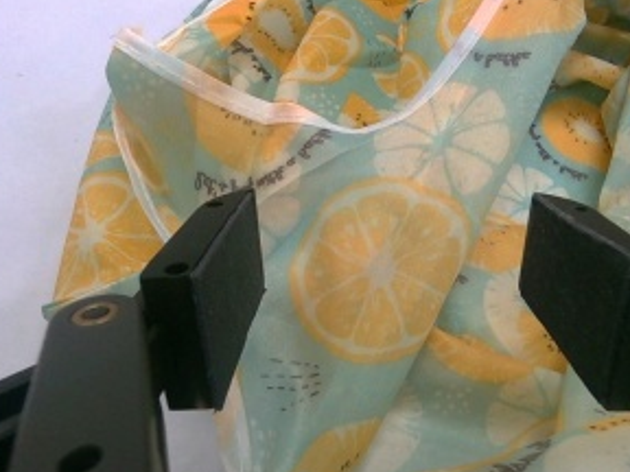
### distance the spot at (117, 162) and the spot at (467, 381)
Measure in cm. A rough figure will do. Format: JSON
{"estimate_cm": 13}

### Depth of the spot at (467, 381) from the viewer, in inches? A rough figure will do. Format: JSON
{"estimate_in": 5}

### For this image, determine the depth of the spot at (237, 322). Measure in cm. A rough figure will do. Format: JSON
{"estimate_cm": 9}

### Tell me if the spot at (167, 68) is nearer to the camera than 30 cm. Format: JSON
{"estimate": true}

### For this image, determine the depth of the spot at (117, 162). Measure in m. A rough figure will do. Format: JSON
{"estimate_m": 0.16}

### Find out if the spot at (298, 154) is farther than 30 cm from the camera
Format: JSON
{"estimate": false}

